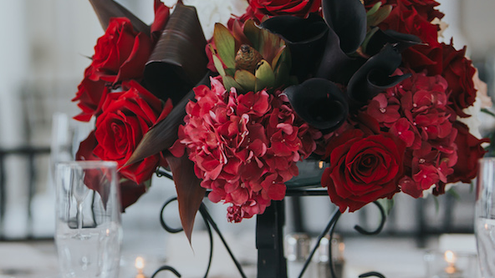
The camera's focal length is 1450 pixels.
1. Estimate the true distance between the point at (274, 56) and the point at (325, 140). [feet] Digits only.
0.3
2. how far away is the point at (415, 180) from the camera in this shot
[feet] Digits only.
4.3
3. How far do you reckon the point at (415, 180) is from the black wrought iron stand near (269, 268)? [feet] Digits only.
0.6
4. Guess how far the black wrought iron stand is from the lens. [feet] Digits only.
4.6
